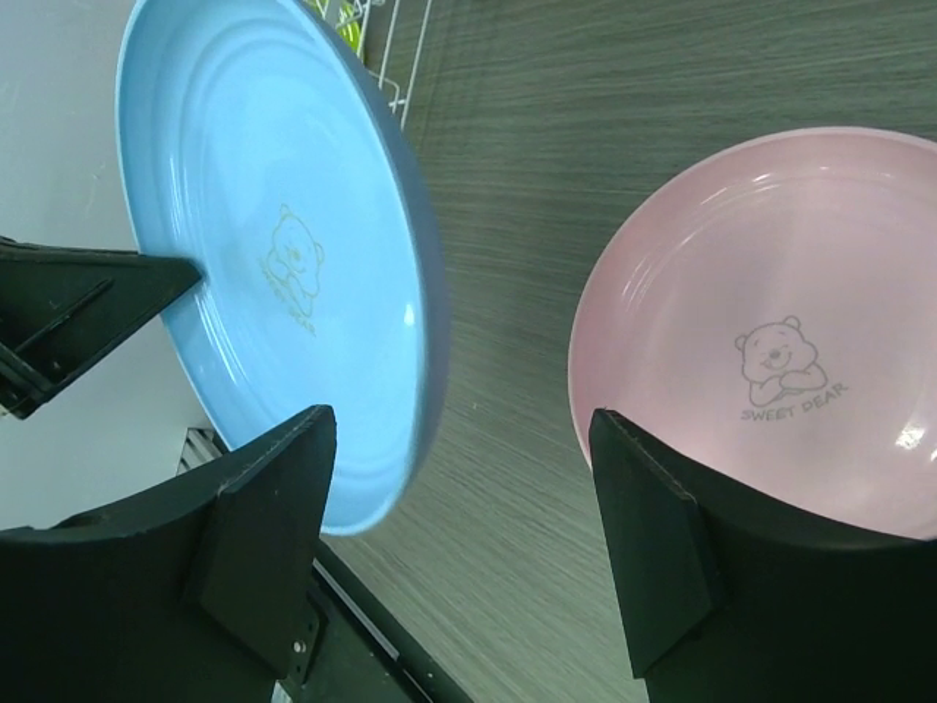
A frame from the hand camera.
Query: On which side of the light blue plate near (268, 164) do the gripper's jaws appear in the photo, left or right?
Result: right
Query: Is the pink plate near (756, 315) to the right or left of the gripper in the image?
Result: right
